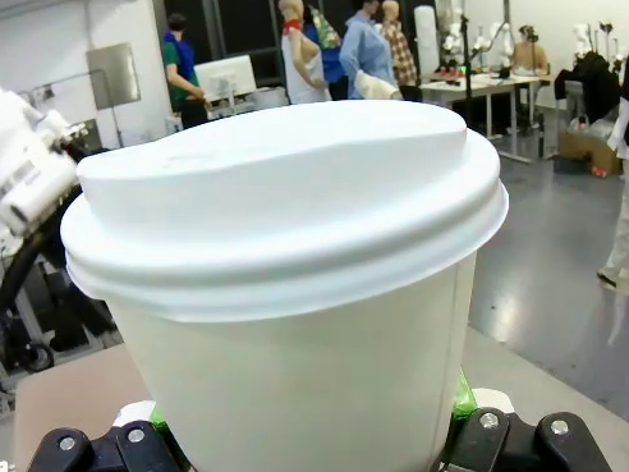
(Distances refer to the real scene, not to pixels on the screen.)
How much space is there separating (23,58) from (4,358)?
470.7cm

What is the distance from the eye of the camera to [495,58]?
5211mm

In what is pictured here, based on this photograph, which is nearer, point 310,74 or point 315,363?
point 315,363

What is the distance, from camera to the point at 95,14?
5239 millimetres

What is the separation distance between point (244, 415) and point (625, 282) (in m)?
2.849

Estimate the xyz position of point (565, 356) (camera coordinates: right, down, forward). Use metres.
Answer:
(1.178, 0.555, 1.912)

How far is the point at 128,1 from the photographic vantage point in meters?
5.417

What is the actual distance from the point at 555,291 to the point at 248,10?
5714 millimetres

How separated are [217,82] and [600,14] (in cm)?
520.2

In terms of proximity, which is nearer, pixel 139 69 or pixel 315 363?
pixel 315 363

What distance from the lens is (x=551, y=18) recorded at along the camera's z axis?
5.797m

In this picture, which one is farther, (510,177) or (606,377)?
(510,177)

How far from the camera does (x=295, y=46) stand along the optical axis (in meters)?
2.985

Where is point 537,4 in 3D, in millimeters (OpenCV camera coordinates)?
(3433, -3497, 5920)

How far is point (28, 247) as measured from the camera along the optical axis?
1.220 feet

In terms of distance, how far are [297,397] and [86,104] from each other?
6.470 m

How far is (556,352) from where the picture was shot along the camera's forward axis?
1.949 metres

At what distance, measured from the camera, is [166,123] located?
5.882 m

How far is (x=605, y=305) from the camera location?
7.191ft

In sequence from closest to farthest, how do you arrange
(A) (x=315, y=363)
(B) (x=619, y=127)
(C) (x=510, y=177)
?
(A) (x=315, y=363) → (B) (x=619, y=127) → (C) (x=510, y=177)

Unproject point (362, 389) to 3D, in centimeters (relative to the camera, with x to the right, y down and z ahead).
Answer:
(0.8, 2.5, 7.3)

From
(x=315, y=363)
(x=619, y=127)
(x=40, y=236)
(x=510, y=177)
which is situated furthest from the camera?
(x=510, y=177)

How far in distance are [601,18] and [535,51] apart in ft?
5.045
